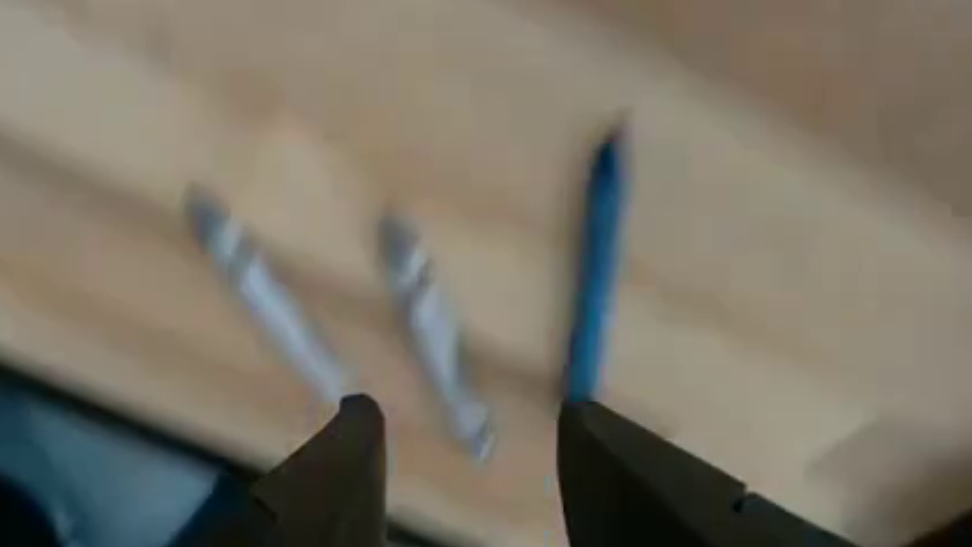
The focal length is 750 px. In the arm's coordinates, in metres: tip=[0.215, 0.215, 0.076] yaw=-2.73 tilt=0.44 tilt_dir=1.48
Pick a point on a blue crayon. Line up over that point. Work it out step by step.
Blue crayon: at (610, 171)
Going straight down, the gripper lands at: (541, 142)
Offset right in the picture ≈ 0.017 m
Offset up in the picture ≈ -0.005 m
Picture right, in the arm's axes = (cos(yaw), sin(yaw)) = (cos(-2.73), sin(-2.73)) = (-0.916, -0.400)
Picture up, in the arm's axes = (-sin(yaw), cos(yaw)) = (0.400, -0.916)
Move = offset right × picture right + offset up × picture up = 0.017 × (-0.916, -0.400) + (-0.005) × (0.400, -0.916) = (-0.018, -0.002) m
Target = tip + move = (0.215, 0.215) + (-0.018, -0.002) = (0.197, 0.213) m
Distance to move = √((-0.018)² + (-0.002)²) = 0.018 m
Already lined up (within 0.02 m)? 0.018 < 0.02, so yes
